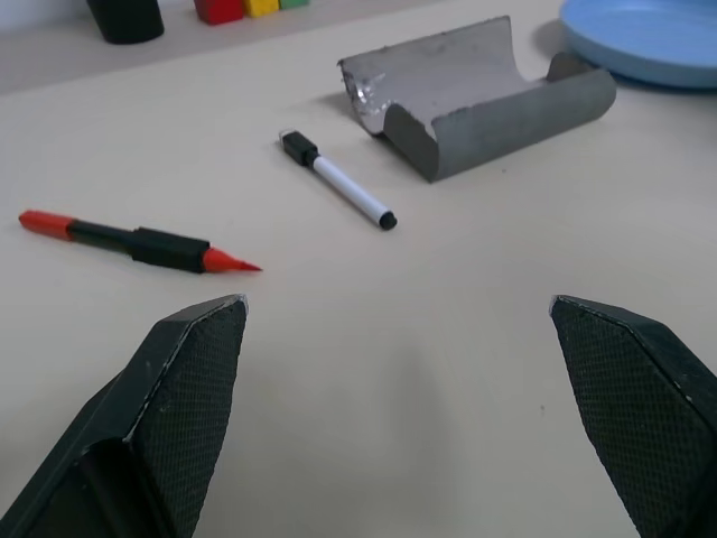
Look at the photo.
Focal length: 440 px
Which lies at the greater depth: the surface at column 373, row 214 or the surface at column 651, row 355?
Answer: surface at column 373, row 214
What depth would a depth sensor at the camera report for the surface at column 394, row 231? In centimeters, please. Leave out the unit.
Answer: 23
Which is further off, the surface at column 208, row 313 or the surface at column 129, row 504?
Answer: surface at column 208, row 313
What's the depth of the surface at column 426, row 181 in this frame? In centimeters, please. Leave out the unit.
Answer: 26
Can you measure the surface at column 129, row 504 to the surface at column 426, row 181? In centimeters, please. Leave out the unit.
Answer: 23
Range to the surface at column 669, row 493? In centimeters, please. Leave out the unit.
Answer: 6
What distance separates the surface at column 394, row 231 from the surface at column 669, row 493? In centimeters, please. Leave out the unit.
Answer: 18
